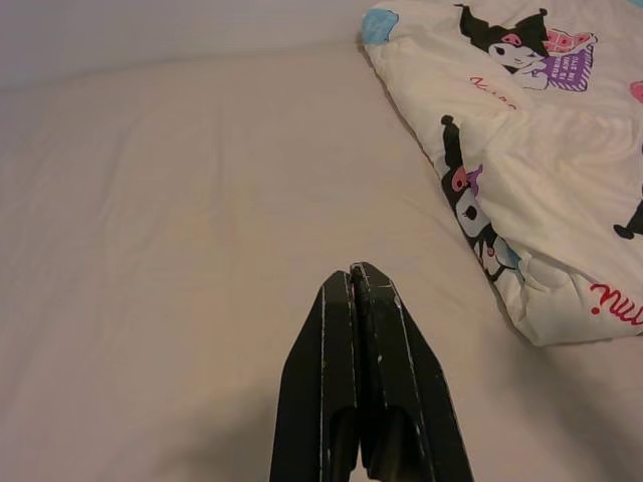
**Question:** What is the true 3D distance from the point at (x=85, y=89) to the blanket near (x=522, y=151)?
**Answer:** The blanket near (x=522, y=151) lies at a distance from the point at (x=85, y=89) of about 771 mm.

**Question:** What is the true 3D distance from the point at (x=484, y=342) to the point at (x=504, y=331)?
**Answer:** The point at (x=504, y=331) lies at a distance from the point at (x=484, y=342) of about 28 mm.

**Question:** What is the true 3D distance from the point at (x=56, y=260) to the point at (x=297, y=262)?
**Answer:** The point at (x=297, y=262) lies at a distance from the point at (x=56, y=260) of about 292 mm.

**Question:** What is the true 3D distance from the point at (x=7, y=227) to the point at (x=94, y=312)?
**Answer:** The point at (x=94, y=312) lies at a distance from the point at (x=7, y=227) of about 189 mm.

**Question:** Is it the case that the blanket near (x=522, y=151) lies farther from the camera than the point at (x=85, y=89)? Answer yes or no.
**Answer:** No

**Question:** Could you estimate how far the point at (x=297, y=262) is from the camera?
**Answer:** The estimated depth of the point at (x=297, y=262) from the camera is 484 mm.

